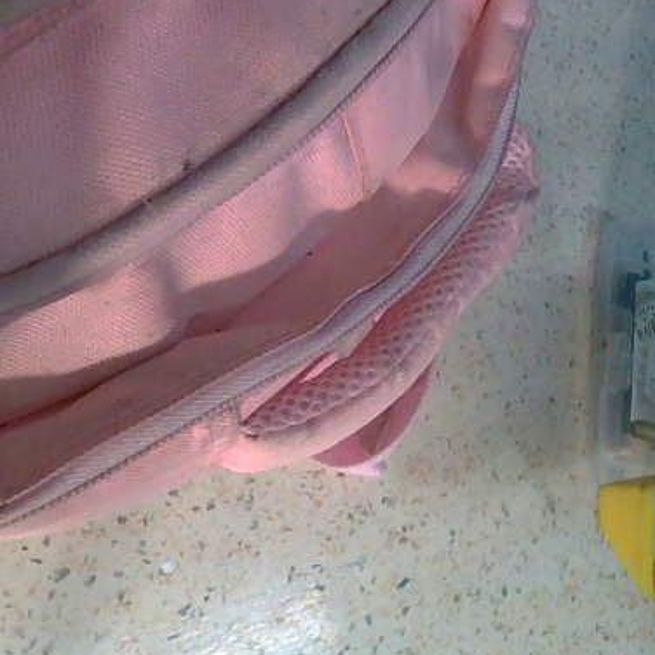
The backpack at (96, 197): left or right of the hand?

left

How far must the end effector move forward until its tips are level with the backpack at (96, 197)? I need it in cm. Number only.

3.1

